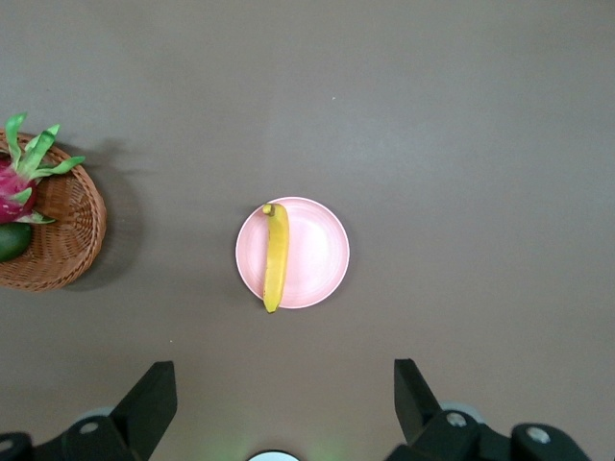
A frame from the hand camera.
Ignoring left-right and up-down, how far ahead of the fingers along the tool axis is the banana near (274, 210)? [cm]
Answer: Around 44.5 cm forward.
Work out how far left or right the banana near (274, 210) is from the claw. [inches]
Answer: It's 1.7 in left.
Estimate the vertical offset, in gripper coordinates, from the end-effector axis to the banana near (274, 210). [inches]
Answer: It's 1.7 in up in the gripper's frame.
